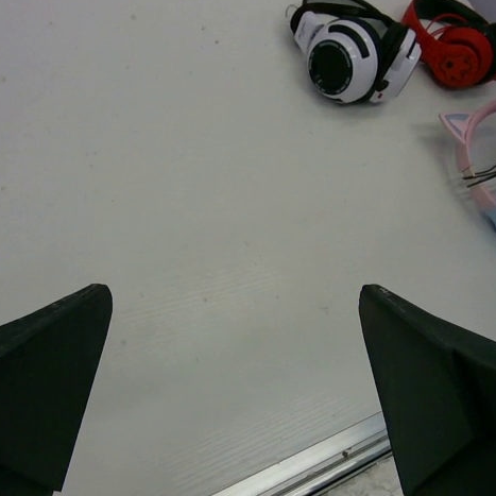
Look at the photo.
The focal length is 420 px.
What's the actual width across the headphones seen at (x=357, y=65)?
My estimate is 6.9 inches.

What's the length of the vector from the headphones seen at (x=357, y=65) to the cat ear seen at (x=456, y=121)?
It comes to 6.9 inches.

Which is farther from the spot the photo was taken from, the headphones seen at (x=357, y=65) or the cat ear seen at (x=456, y=121)?
I'd go with the cat ear.

